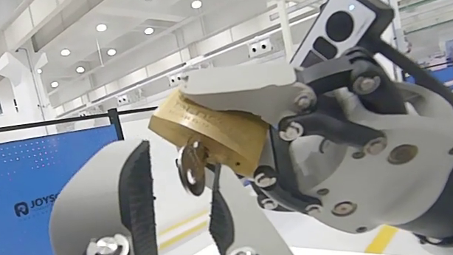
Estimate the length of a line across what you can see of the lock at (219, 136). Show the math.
Real span: about 4.6 cm
Endpoints: (153, 113), (260, 151)
Apparent span = sqrt((260 - 153)^2 + (151 - 113)^2) = 114 px
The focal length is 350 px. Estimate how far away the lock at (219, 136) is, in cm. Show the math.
Depth = focal length * real span / apparent span = 350 * 4.6 / 114 = 14.1 cm
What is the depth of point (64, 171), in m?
2.454
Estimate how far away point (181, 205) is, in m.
3.317
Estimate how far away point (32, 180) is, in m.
2.290
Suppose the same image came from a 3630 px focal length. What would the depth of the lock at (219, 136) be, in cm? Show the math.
Depth = focal length * real span / apparent span = 3630 * 4.6 / 114 = 146.5 cm
